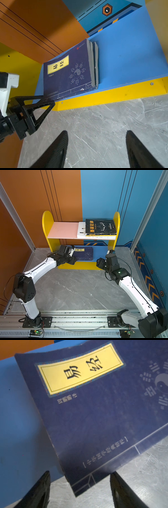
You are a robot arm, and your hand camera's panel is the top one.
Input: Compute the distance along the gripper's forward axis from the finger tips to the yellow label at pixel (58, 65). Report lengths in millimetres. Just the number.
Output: 233
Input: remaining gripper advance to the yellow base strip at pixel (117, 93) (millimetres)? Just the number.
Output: 236
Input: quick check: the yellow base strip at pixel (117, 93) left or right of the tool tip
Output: right
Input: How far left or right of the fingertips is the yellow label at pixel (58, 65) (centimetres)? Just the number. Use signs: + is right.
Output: -11.8
